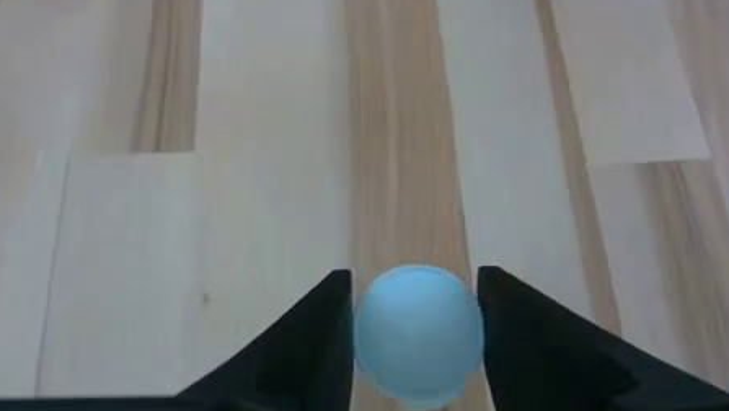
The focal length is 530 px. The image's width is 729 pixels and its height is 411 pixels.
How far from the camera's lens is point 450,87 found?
191 mm

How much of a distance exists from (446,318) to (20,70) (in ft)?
0.61

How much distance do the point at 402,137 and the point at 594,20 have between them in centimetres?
9.0

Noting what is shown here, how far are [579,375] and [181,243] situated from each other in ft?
0.46

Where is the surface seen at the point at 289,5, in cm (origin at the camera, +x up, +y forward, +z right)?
(7.7, 20.3, -2.9)

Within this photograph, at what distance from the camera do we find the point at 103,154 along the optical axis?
0.18m

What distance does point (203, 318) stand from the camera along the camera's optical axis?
164mm

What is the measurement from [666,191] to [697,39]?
6.5cm

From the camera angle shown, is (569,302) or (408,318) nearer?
(408,318)

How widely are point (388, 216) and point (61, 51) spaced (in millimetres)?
139

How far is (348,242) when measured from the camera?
0.565ft

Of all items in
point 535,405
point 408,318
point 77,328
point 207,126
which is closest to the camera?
point 535,405

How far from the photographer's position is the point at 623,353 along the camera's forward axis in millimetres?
68

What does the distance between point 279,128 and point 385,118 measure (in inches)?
1.47

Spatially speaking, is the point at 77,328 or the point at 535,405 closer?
the point at 535,405

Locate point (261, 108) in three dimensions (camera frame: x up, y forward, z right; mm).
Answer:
(35, 188, -37)

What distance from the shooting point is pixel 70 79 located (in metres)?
0.19

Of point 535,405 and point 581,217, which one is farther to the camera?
point 581,217

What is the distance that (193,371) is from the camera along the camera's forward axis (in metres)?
0.16

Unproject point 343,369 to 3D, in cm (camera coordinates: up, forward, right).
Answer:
(-2.6, 8.4, -0.3)

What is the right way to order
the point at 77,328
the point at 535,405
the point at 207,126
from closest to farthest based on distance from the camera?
1. the point at 535,405
2. the point at 77,328
3. the point at 207,126

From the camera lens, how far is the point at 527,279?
0.550 feet

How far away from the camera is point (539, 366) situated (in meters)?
0.07
